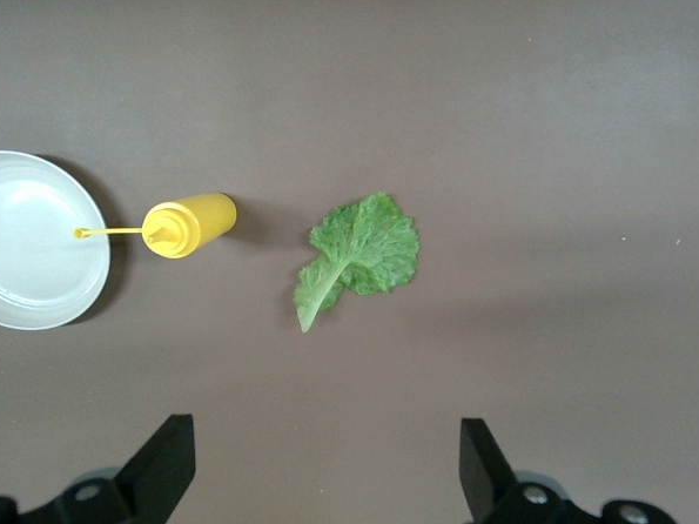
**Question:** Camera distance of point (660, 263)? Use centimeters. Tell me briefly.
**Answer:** Point (660, 263) is at a depth of 52.6 centimeters.

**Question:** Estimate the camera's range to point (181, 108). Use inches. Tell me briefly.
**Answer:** The range from the camera to point (181, 108) is 19.6 inches.

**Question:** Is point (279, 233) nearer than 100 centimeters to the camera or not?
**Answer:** Yes

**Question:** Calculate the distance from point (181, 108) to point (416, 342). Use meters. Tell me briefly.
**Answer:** distance from point (181, 108) to point (416, 342) is roughly 0.378 meters

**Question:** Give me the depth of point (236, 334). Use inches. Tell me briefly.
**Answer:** Point (236, 334) lies at roughly 21.7 inches from the camera.

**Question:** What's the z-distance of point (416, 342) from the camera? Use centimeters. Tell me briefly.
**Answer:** The range from the camera to point (416, 342) is 55.0 centimeters.

